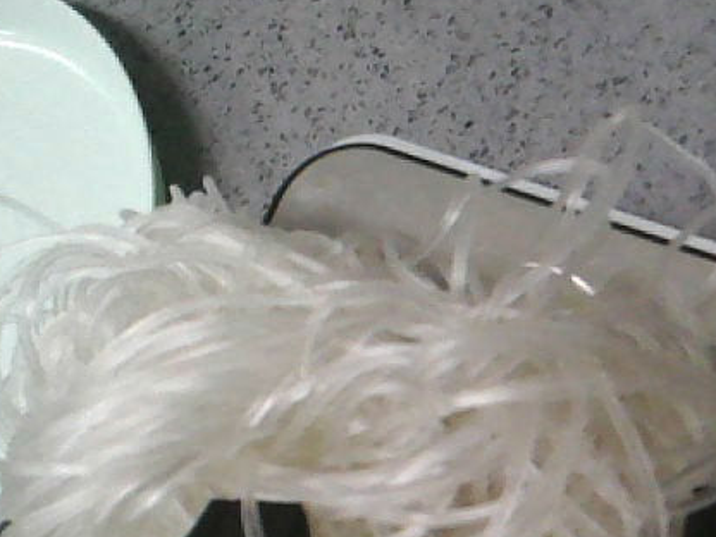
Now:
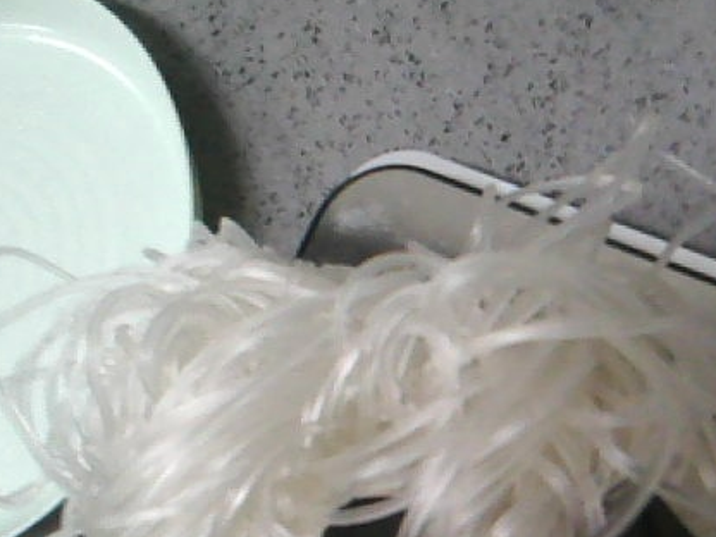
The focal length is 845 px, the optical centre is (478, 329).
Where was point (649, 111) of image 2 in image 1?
[611, 94]
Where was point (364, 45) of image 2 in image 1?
[328, 41]
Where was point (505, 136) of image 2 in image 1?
[468, 124]
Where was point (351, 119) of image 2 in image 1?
[316, 112]
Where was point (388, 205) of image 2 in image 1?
[348, 177]
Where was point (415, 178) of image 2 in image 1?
[377, 155]
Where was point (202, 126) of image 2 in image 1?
[166, 123]
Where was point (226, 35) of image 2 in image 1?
[192, 35]
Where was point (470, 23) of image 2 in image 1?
[433, 16]
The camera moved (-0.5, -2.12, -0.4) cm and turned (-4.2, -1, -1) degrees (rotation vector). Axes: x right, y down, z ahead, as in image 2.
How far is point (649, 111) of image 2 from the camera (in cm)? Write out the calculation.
Match in image 1: (611, 94)
Lens distortion: small
With the camera's turn undone = (611, 94) rotated by (4.2, 1, 1) degrees = (634, 28)
Parallax in y = 28 - 111 = -83 px
Pixels from centre = 28 - 329 = -301 px
Depth = (focal length * move down - pixels from centre * move ahead) / parallax = (845 * (-2.12) - (-301) * (-0.4)) / (-83) = (-1791.4 - 120.4) / (-83) = -1911.8 / (-83) = 23.0 cm
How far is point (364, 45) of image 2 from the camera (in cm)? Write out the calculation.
Match in image 1: (328, 41)
Lens distortion: small
With the camera's turn undone = (328, 41) rotated by (4.2, 1, 1) degrees = (345, -32)
Parallax in y = -32 - 45 = -77 px
Pixels from centre = -32 - 329 = -361 px
Depth = (focal length * move down - pixels from centre * move ahead) / parallax = (845 * (-2.12) - (-361) * (-0.4)) / (-77) = (-1791.4 - 144.4) / (-77) = -1935.8 / (-77) = 25.1 cm
